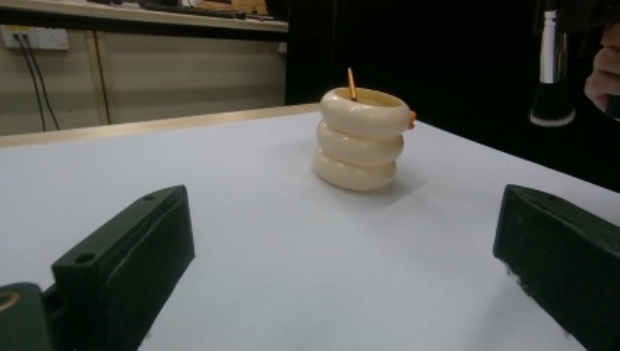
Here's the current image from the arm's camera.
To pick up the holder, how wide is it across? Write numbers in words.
Four inches
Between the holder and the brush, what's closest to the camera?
The brush
